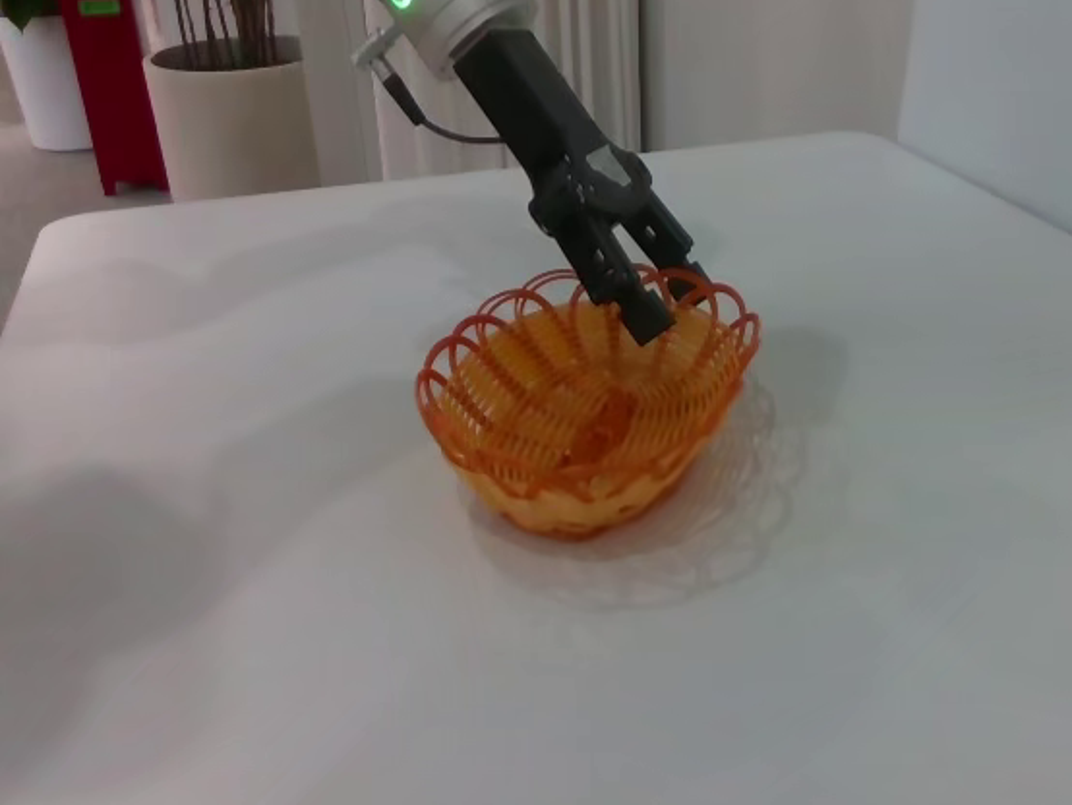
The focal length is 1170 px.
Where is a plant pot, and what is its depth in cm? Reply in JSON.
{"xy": [35, 53], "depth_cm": 273.8}
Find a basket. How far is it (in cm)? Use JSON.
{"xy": [573, 426], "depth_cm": 48.1}
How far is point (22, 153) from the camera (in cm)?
293.7
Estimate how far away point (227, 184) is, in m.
2.151
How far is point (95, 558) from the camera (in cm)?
43.5
